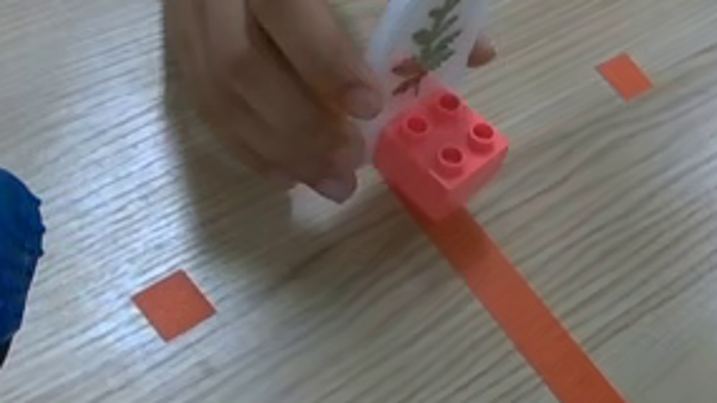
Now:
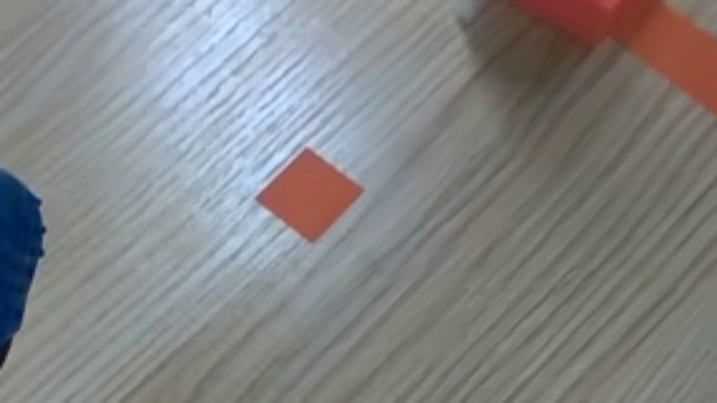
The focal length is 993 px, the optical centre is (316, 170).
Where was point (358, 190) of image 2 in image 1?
[212, 311]
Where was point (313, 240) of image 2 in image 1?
[166, 340]
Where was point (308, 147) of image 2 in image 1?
[182, 269]
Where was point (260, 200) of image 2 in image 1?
[133, 299]
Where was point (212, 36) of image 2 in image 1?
[132, 165]
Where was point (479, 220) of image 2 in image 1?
[299, 356]
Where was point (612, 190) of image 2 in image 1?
[406, 358]
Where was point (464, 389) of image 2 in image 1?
out of view
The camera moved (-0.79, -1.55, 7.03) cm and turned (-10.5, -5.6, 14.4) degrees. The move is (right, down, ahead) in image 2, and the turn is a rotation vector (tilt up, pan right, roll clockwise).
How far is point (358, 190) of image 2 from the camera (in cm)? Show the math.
Match in image 1: (212, 311)
Lens distortion: small
Without the rotation = (212, 311) rotated by (10.5, 5.6, -14.4) degrees = (324, 139)
Shift in y = 139 − 190 = -51 px
Pixels from centre = 139 − 170 = -31 px
Depth = (focal length × move down − pixels from centre × move ahead) ÷ shift = (993 × (-1.55) − (-31) × 7.03) ÷ (-51) = (-1539.15 − (-217.93)) ÷ (-51) = -1321.22 ÷ (-51) = 25.9 cm
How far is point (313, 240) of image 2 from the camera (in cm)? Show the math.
Match in image 1: (166, 340)
Lens distortion: small
Without the rotation = (166, 340) rotated by (10.5, 5.6, -14.4) degrees = (288, 177)
Shift in y = 177 − 240 = -63 px
Pixels from centre = 177 − 170 = 7 px
Depth = (focal length × move down − pixels from centre × move ahead) ÷ shift = (993 × (-1.55) − 7 × 7.03) ÷ (-63) = (-1539.15 − 49.21) ÷ (-63) = -1588.36 ÷ (-63) = 25.2 cm
